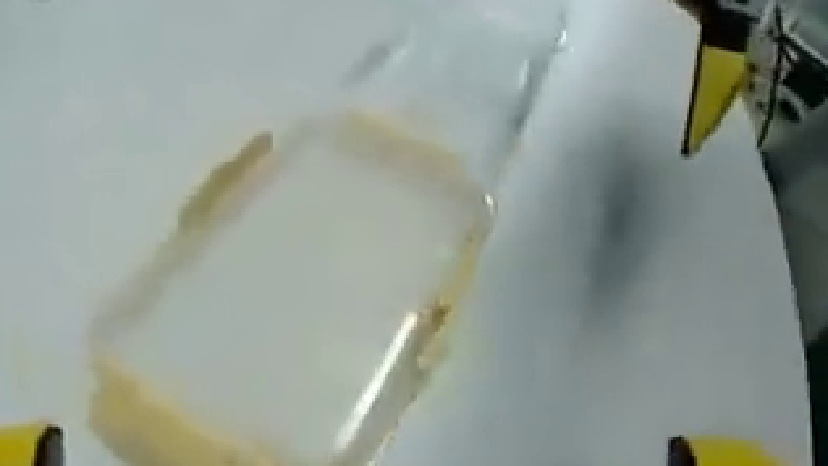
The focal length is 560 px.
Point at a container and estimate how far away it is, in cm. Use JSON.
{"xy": [263, 357], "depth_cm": 18.9}
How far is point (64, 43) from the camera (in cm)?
32.3
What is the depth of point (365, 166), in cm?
27.7
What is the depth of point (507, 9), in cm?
50.5
